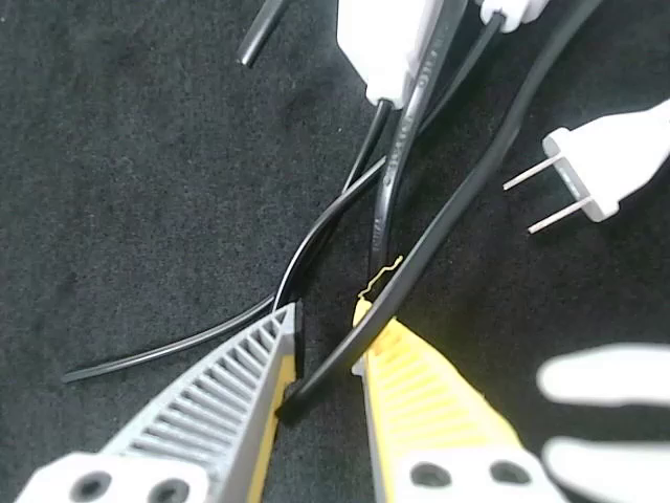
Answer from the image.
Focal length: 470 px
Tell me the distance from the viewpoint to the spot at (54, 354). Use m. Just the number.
0.151
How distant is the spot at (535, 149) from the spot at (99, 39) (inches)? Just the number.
5.3
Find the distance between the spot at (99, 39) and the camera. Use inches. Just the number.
6.0
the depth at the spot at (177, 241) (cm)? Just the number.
14.4
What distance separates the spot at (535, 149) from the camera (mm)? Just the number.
128
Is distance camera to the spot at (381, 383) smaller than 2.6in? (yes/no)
no
